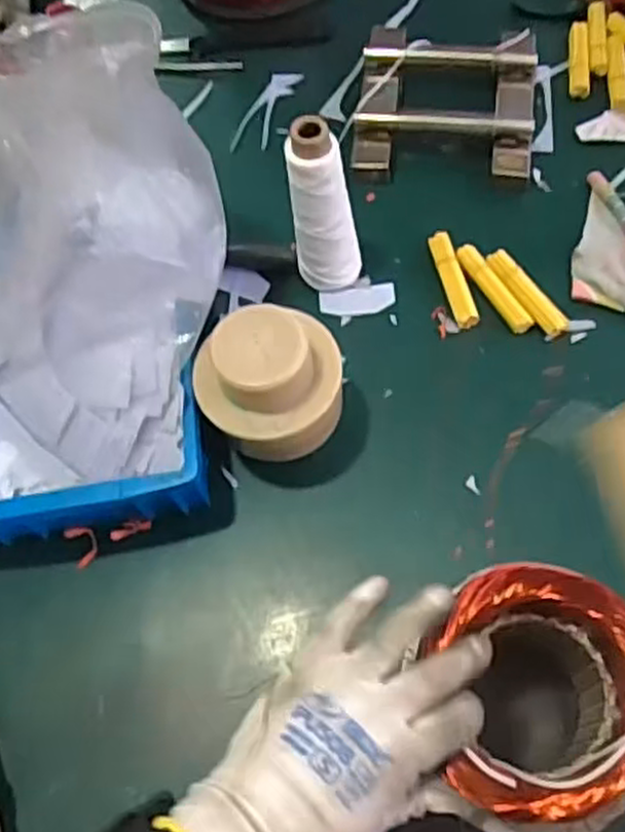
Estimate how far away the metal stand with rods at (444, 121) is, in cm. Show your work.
Edge pixels: (353, 119), (534, 119)
Real size ≈ 18.5 cm
Size in the image = 534 - 353 = 181 px
Focal length ≈ 780 px
Distance = focal length · real size / size in the image = 780 · 18.5 / 181 = 79.7 cm
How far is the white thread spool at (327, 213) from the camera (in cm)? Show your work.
Edge pixels: (308, 115), (333, 291)
Real size ≈ 15.1 cm
Size in the image = √((333 - 308)² + (291 - 115)²) = 178 px
Distance = focal length · real size / size in the image = 780 · 15.1 / 178 = 66.2 cm
